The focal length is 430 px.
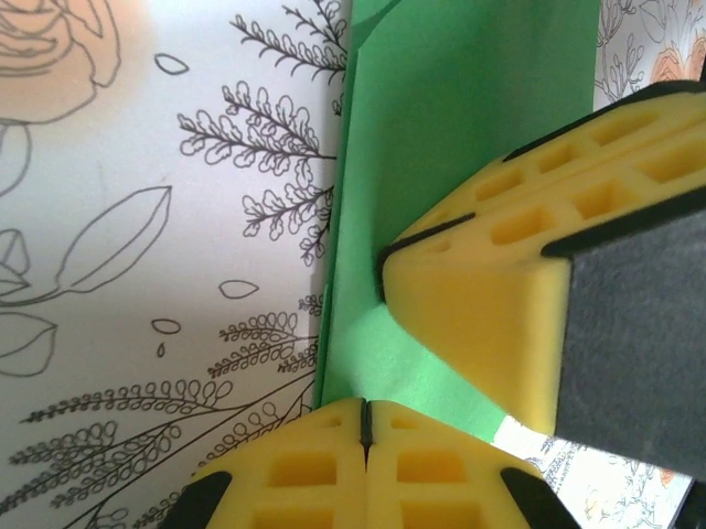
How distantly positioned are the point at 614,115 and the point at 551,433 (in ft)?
0.206

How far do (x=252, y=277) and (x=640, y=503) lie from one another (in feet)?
0.842

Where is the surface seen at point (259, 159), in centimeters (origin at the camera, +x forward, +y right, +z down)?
(7.5, -1.7, -1.9)

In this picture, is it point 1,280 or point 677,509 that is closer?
point 1,280

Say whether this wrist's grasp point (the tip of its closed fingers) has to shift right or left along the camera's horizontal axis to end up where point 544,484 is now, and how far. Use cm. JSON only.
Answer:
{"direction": "right", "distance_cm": 2.5}

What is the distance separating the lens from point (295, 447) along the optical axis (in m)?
0.071

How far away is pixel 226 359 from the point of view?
7.6cm

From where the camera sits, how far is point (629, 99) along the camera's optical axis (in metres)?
0.088

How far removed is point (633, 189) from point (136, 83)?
2.90 inches

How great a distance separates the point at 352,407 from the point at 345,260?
0.096 feet

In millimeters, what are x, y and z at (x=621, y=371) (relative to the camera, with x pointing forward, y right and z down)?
(64, 40, 16)

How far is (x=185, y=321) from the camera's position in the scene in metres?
0.071

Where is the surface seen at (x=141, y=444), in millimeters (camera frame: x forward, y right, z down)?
(69, -35, 29)

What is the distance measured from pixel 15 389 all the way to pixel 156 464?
24mm

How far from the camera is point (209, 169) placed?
0.070 meters

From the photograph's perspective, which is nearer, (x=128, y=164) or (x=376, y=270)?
(x=128, y=164)

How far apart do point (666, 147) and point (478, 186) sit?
0.117 ft

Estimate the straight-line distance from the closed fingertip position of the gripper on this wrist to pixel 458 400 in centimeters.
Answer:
3.6

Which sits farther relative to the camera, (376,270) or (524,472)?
(376,270)

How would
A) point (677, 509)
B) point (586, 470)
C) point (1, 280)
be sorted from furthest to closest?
point (677, 509)
point (586, 470)
point (1, 280)

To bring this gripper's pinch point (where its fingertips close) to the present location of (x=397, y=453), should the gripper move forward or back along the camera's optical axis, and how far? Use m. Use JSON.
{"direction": "back", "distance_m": 0.024}

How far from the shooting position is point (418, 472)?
73mm

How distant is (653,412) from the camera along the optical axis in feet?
0.217

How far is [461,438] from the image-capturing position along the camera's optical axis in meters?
0.073

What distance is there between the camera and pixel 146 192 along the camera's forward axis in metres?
0.065

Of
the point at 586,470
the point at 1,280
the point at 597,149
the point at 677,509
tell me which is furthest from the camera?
the point at 677,509

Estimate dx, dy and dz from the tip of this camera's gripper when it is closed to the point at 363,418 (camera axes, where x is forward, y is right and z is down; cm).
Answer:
(-1.3, -0.1, -0.6)
